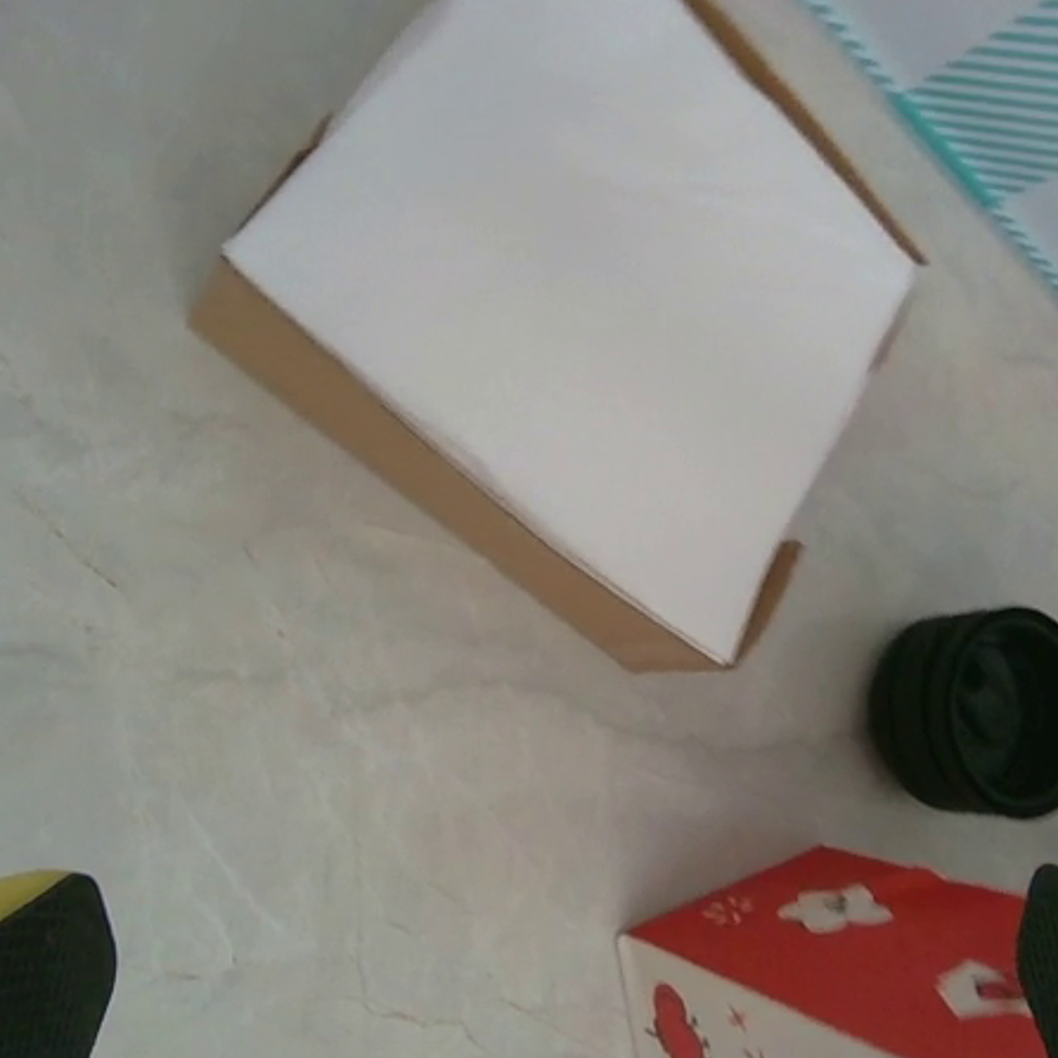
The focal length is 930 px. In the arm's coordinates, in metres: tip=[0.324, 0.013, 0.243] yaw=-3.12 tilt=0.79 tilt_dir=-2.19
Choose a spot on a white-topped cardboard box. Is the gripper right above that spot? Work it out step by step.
White-topped cardboard box: pixel (571, 304)
Where the gripper would land: (182, 782)
Offset right in the picture ~ 0.100 m
Offset up in the picture ~ 0.150 m
Picture right, in the arm's axes = (cos(yaw), sin(yaw)) = (cos(-3.12), sin(-3.12)) = (-1.000, -0.022)
Picture up, in the arm's axes = (-sin(yaw), cos(yaw)) = (0.022, -1.000)
Move = offset right * picture right + offset up * picture up = 0.100 * (-1.000, -0.022) + 0.150 * (0.022, -1.000) = (-0.097, -0.152) m
New position = tip + move = (0.324, 0.013) + (-0.097, -0.152) = (0.227, -0.139) m
Length of the move = sqrt((-0.097)**2 + (-0.152)**2) = 0.180 m
Lined up (within 0.02 m)? 0.180 >= 0.02, so no
